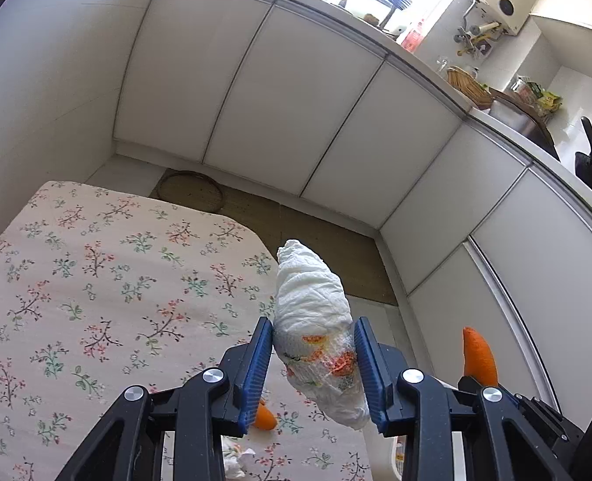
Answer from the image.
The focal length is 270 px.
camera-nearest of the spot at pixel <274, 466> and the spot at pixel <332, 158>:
the spot at pixel <274, 466>
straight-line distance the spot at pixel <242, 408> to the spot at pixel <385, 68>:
949 millimetres
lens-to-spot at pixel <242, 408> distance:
66 millimetres
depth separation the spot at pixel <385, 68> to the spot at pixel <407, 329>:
163 millimetres
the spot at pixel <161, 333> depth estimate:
288 millimetres
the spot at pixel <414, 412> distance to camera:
58 millimetres
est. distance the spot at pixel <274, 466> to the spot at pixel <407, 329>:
797 millimetres
